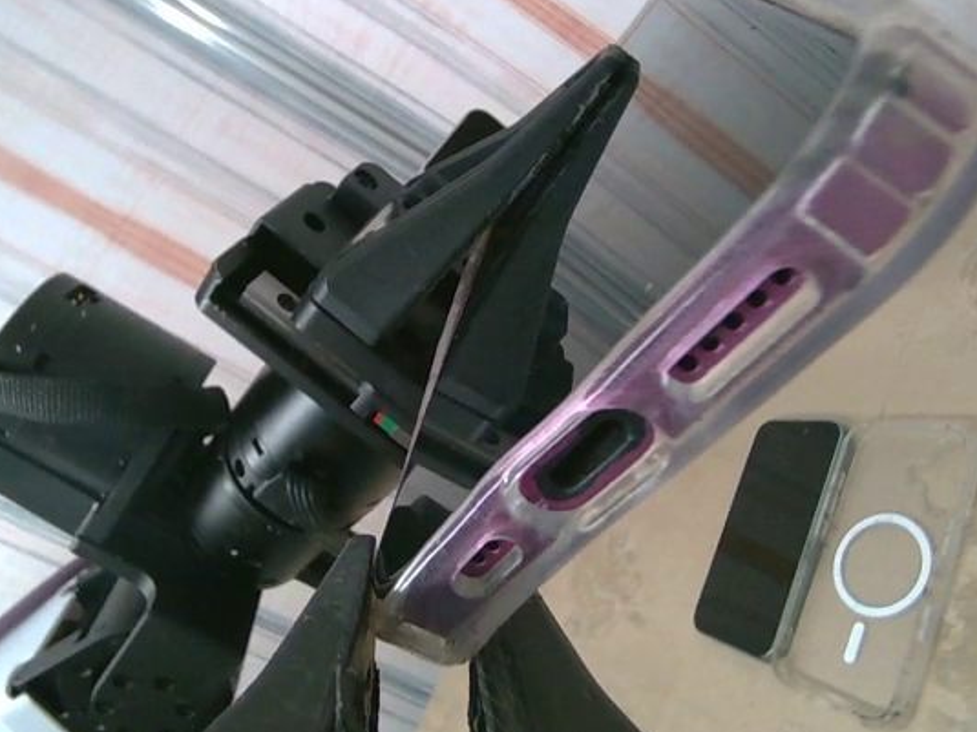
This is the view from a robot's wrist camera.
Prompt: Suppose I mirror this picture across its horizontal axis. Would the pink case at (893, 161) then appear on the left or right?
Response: Right

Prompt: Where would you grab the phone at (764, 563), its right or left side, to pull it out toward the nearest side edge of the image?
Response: Right

